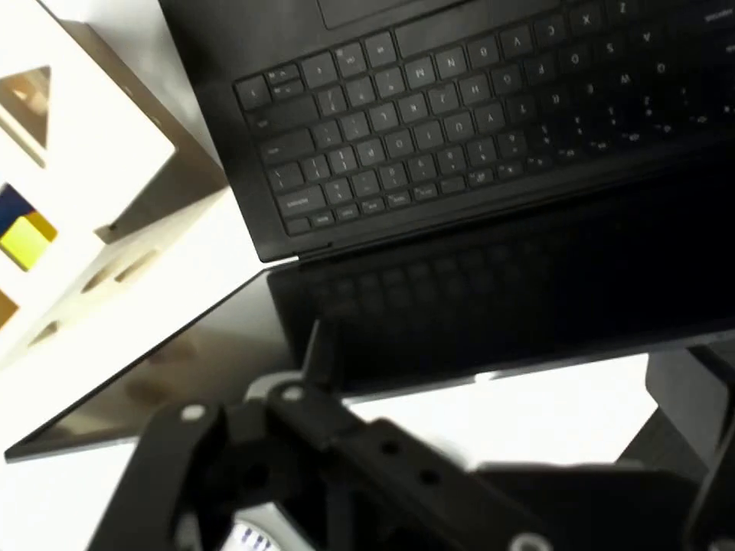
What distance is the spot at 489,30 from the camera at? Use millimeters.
~312 millimeters
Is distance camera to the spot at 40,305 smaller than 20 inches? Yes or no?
Yes
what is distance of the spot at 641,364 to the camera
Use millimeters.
~374 millimeters
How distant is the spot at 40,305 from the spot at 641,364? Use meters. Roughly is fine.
~0.36 meters
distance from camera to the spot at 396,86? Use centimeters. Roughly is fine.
~33 centimeters
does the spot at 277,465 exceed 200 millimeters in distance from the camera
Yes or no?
No
